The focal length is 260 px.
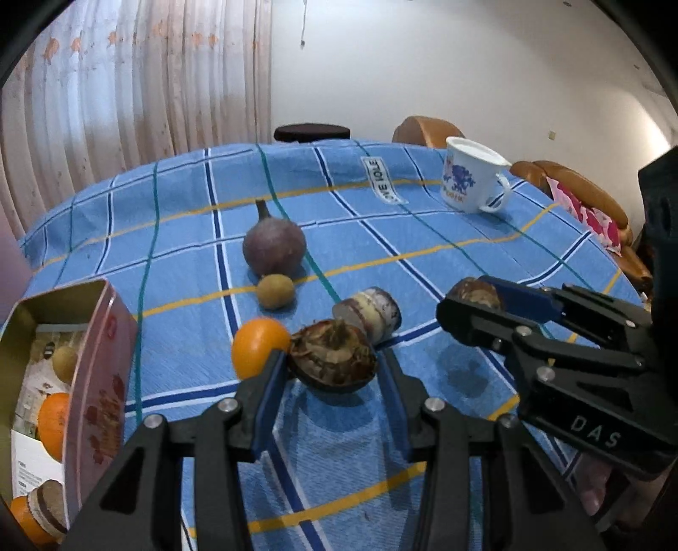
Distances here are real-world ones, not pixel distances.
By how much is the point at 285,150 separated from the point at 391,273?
22.9 cm

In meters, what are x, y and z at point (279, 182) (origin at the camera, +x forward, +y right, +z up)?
(0.310, -0.068, 0.140)

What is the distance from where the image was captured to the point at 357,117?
1996 mm

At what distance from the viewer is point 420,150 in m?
0.378

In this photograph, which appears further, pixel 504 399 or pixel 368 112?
pixel 368 112

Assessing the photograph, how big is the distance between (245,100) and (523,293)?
214.2 cm

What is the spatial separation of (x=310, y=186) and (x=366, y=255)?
150 millimetres

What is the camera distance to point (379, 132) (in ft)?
6.810

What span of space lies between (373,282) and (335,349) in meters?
0.106

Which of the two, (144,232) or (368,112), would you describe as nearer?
(144,232)

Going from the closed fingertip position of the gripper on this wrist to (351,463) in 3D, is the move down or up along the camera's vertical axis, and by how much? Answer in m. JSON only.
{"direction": "down", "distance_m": 0.052}

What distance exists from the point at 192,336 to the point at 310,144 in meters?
0.301

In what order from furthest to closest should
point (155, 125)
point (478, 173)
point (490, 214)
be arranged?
point (155, 125), point (490, 214), point (478, 173)

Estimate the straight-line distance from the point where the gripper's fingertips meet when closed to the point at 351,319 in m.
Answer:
0.027

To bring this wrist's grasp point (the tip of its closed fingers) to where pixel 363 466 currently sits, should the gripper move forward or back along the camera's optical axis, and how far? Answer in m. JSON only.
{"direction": "back", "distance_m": 0.023}

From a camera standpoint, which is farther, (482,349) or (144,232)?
(144,232)

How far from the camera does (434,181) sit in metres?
0.377

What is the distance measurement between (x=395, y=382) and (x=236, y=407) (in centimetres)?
5.7

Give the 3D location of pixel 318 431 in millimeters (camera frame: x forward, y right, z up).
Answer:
(120, -7, -74)

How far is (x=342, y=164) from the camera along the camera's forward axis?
329mm

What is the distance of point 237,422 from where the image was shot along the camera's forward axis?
0.234 ft

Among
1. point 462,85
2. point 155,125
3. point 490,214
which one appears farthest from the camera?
point 462,85

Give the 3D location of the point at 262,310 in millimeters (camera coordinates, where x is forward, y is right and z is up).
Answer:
(177, -49, -14)

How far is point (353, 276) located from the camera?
8.31 inches

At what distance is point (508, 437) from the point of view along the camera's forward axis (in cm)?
5.5

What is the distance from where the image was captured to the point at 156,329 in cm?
15.6

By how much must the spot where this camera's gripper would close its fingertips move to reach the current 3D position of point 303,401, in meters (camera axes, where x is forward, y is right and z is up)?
(0.002, -0.015, -0.027)
